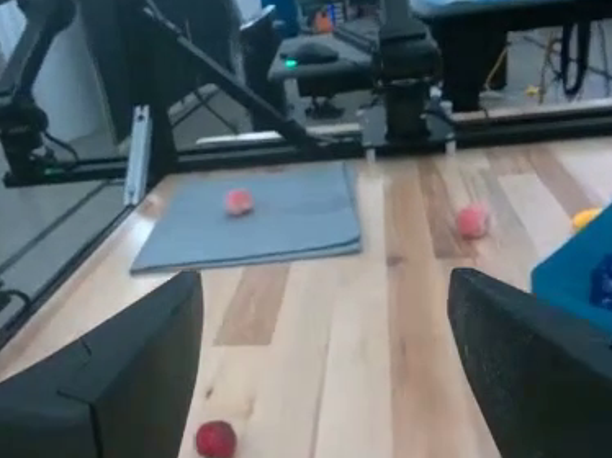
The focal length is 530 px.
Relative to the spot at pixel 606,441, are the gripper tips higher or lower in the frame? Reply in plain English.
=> The gripper tips are higher in the frame.
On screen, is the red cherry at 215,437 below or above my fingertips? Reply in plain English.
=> In the image, the red cherry at 215,437 is below the fingertips.
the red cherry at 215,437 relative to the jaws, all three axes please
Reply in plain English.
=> Move the gripper 1.8 inches left, 6.9 inches down and 5.3 inches forward.
